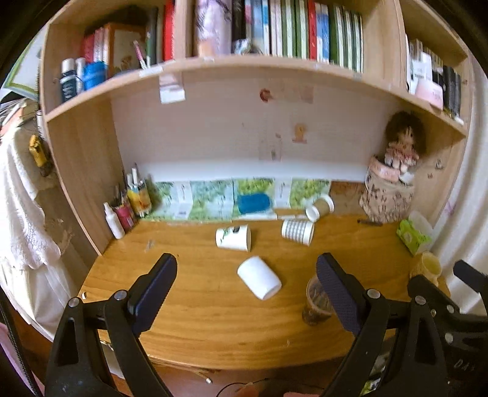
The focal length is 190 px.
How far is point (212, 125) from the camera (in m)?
0.537
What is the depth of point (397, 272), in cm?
39.0
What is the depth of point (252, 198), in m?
0.631
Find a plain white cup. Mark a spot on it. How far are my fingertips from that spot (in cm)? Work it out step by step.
Where the fingertips would meet: pixel (244, 253), depth ≈ 13.1 cm
Plain white cup: pixel (260, 279), depth ≈ 37.2 cm
Ahead = object depth − fingertip depth = 37.2 − 13.1 = 24.1 cm
Right of the fingertips ≈ 3.2 cm
Down from the fingertips ≈ 12.3 cm
Distance = √(ahead² + right² + down²) = √(24.1² + 3.2² + 12.3²) = 27.2 cm
